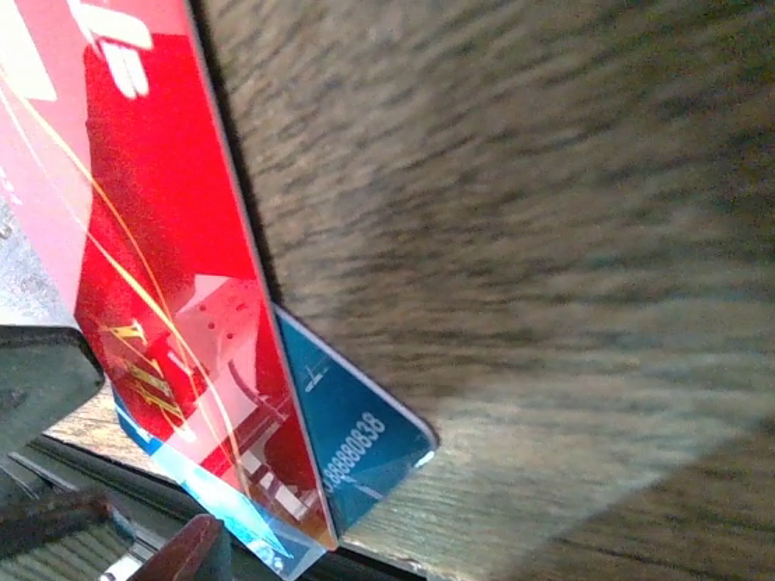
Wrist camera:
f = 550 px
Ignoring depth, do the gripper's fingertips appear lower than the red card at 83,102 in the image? Yep.
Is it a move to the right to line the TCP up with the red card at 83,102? Nope.
